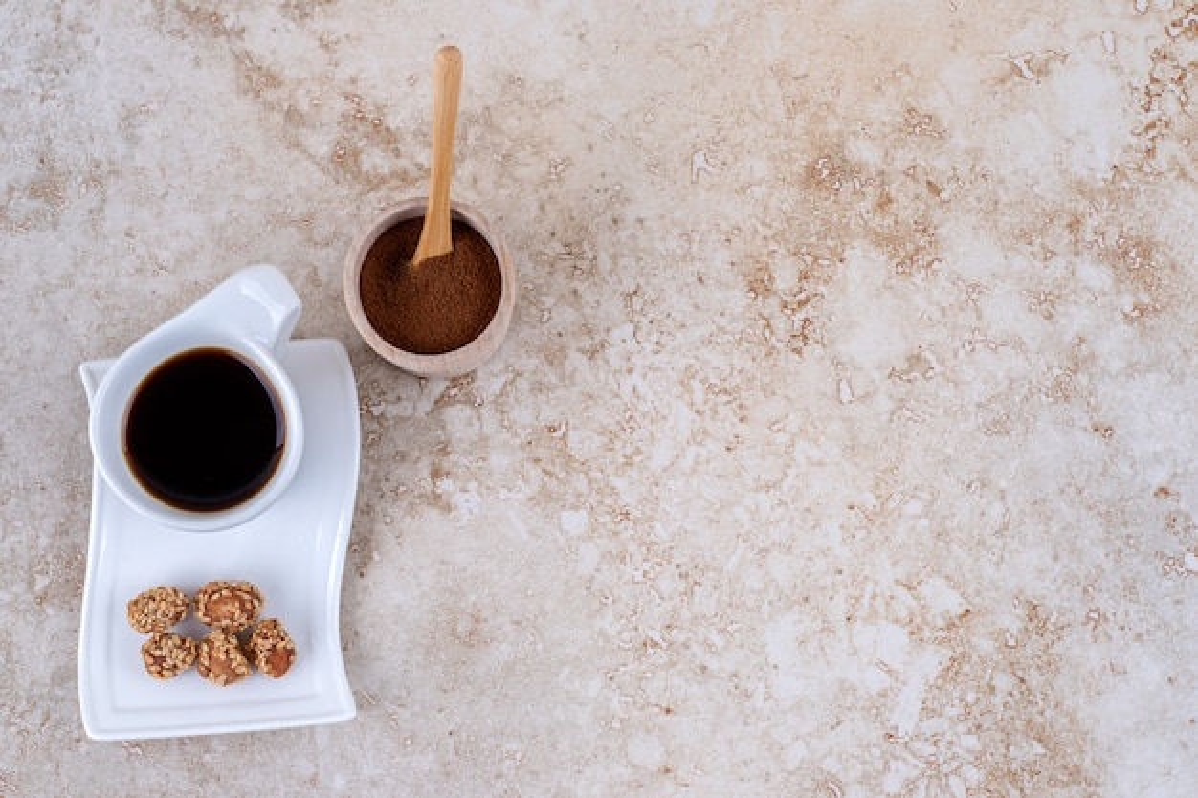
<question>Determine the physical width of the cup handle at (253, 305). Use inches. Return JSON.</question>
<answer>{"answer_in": 1.1}</answer>
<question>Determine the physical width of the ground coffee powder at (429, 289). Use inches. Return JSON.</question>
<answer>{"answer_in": 2.3}</answer>
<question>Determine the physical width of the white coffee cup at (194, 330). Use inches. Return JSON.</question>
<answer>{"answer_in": 3.1}</answer>
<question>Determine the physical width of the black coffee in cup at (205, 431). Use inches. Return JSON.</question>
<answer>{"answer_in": 2.6}</answer>
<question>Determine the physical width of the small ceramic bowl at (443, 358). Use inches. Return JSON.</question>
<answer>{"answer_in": 2.8}</answer>
